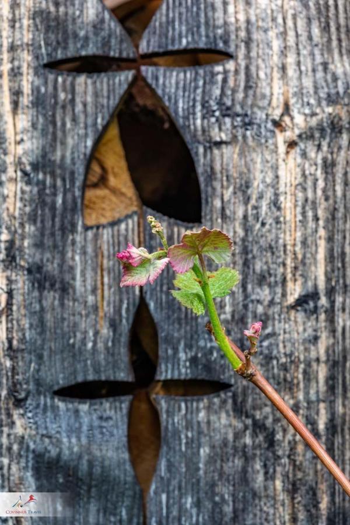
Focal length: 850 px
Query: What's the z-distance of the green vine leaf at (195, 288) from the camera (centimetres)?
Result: About 49.7 centimetres from the camera.
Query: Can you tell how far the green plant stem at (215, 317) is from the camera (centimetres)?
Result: 46.9 centimetres.
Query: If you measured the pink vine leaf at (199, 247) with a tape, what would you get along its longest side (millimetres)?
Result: It comes to about 34 millimetres.
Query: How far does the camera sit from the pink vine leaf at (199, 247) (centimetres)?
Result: Roughly 46.2 centimetres from the viewpoint.
